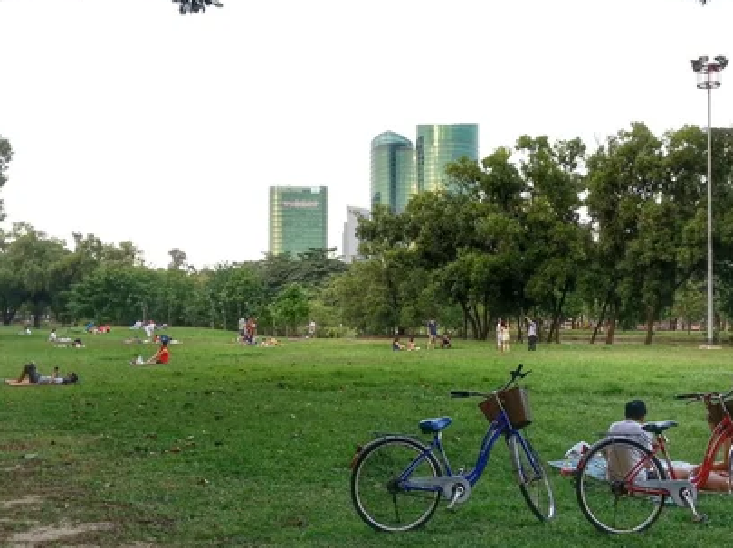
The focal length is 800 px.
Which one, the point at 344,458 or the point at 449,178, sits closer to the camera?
the point at 344,458

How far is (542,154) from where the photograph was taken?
1658 inches

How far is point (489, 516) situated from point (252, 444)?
3.87 metres

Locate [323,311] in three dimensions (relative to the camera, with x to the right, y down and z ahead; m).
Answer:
(-3.35, 2.97, 62.15)

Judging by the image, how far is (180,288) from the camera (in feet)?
246

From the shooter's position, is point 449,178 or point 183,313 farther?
point 183,313

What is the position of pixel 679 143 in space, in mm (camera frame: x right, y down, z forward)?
(15504, -6443, 39205)

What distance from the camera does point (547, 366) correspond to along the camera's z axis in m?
20.7

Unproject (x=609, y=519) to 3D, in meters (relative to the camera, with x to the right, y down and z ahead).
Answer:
(1.67, 1.70, 5.41)

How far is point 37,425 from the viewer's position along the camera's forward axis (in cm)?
1096

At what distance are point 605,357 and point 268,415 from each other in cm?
1729

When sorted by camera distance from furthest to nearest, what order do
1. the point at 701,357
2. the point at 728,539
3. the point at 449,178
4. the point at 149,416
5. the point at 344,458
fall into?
the point at 449,178 → the point at 701,357 → the point at 149,416 → the point at 344,458 → the point at 728,539

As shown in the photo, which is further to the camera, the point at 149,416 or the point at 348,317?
the point at 348,317

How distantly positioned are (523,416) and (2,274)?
82.9 metres

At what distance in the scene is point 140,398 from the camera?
13.9 metres

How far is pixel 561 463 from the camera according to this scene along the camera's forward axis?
23.7ft

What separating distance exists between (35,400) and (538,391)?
28.8 feet

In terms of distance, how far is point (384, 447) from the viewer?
18.4 ft

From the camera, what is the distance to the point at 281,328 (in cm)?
6221

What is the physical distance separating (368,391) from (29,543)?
929cm

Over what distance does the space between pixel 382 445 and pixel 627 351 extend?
2736 centimetres

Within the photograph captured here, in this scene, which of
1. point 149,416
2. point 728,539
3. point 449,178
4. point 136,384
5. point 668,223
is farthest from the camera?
point 449,178

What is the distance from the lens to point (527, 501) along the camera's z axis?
5.76m
